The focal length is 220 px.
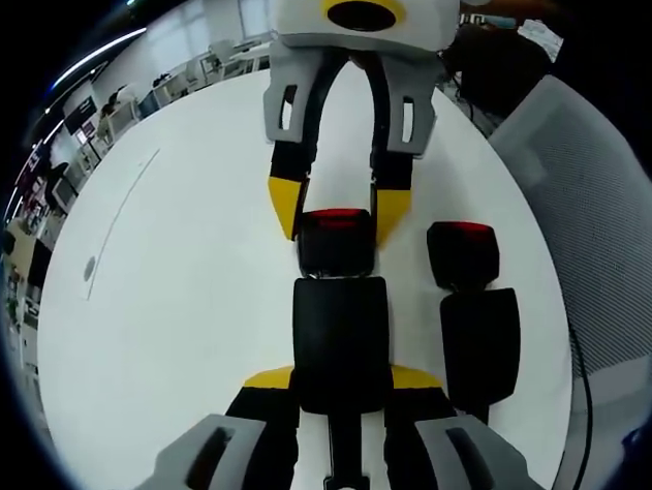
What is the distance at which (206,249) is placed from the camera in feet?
0.568

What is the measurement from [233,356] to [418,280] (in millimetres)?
143

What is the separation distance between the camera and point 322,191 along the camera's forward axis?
19.3 centimetres

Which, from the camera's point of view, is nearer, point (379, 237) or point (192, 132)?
point (379, 237)

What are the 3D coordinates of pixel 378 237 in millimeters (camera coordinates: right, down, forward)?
(37, -6, 151)

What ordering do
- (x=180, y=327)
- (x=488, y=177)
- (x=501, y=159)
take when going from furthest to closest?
(x=501, y=159)
(x=488, y=177)
(x=180, y=327)

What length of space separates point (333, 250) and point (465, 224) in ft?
0.315

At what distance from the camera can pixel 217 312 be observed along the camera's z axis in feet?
0.474

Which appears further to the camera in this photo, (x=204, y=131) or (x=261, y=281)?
(x=204, y=131)

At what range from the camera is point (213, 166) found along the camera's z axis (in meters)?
0.234

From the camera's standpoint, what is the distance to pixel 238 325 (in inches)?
5.49

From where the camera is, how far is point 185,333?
0.137 metres

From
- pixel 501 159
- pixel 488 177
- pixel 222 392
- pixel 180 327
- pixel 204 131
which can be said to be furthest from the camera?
pixel 204 131

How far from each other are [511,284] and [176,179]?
39.2 centimetres

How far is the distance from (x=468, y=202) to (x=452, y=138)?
0.123m

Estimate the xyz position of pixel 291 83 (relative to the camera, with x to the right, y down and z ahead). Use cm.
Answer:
(-2.1, -9.6, 10.3)

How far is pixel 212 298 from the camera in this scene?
0.151 meters

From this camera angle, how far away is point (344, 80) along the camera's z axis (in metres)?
0.362

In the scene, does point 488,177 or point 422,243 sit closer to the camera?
point 422,243

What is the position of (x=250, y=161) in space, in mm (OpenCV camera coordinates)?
(-86, -96, 228)

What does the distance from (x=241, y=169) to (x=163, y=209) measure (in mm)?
109

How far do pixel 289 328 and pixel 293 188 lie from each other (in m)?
0.091

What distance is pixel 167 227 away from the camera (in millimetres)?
193
